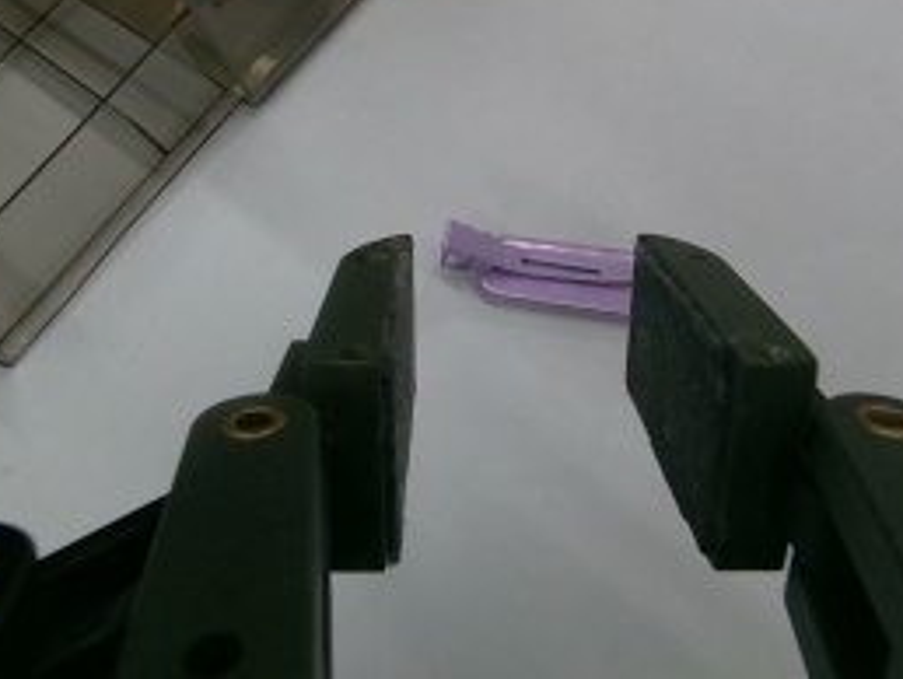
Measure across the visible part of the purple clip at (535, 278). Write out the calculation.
Real size ≈ 1.5 cm
Opposite edges: (531, 302), (542, 240)
Size in pixels = √((542 - 531)² + (302 - 240)²) = 63 px
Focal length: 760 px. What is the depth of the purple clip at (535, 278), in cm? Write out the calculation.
Distance from the camera = focal length · real size / size in pixels = 760 · 1.5 / 63 = 18.1 cm
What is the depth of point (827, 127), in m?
0.177
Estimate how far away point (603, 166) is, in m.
0.182
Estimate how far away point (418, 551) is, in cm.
15.3
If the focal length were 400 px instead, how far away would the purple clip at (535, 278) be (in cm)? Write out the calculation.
Distance from the camera = focal length · real size / size in pixels = 400 · 1.5 / 63 = 9.5 cm
